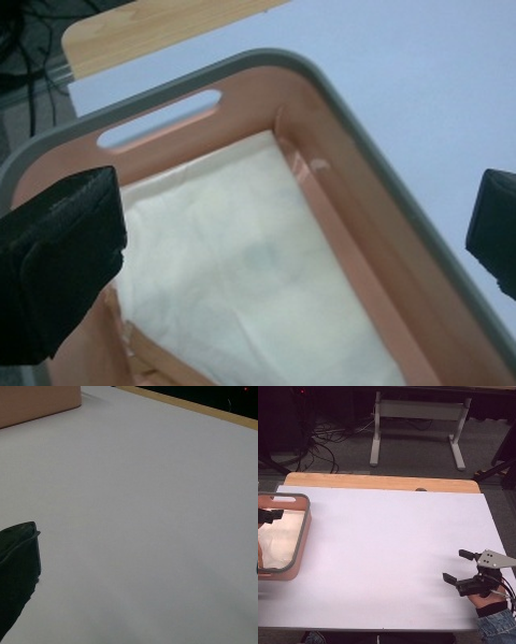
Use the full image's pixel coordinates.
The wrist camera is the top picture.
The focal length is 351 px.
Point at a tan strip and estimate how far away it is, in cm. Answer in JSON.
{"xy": [147, 356], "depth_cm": 22.5}
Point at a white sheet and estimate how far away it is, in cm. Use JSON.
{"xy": [226, 259], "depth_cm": 24.8}
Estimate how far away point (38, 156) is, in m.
0.20
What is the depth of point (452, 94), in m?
0.31
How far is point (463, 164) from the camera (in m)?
0.28
